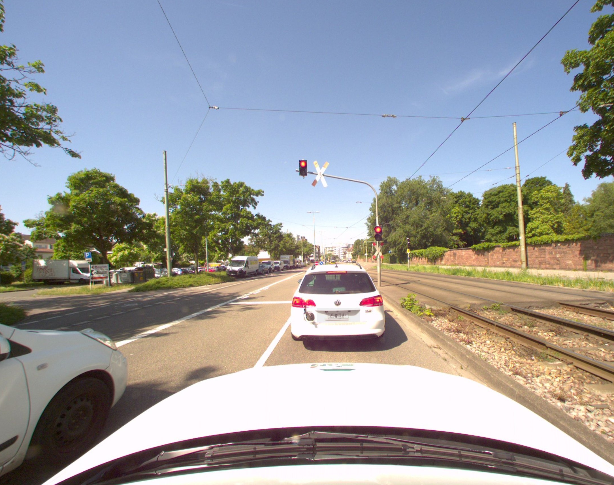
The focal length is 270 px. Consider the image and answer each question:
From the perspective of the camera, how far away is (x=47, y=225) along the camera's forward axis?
2256 centimetres

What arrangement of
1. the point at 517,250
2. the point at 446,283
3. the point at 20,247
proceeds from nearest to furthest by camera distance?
the point at 446,283 → the point at 517,250 → the point at 20,247

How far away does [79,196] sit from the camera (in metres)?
22.3

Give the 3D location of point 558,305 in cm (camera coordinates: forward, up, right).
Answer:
(709, -173, 707)

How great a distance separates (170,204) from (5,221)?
70.4ft

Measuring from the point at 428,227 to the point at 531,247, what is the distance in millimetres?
29878

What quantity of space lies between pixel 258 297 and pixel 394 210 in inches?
1958

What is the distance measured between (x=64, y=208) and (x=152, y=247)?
1583 inches

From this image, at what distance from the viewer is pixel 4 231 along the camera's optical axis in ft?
107

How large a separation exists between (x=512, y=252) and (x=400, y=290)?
52.6 feet

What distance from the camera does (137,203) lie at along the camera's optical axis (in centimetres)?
2851

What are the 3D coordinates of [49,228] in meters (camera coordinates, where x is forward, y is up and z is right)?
(21.99, 0.96, -18.81)

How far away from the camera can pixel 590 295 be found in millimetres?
7695

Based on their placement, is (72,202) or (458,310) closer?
(458,310)

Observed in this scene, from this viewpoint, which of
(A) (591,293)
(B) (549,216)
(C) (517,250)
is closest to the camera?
(A) (591,293)

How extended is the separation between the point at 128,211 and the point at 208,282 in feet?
29.3

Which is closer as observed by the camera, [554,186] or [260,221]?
[260,221]

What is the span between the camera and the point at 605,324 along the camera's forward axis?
513 cm

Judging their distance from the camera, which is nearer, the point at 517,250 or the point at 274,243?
the point at 517,250

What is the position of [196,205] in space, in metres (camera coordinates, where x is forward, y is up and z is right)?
(26.29, 3.29, -10.02)

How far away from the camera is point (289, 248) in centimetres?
6728

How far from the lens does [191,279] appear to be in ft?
75.1

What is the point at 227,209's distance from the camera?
111ft
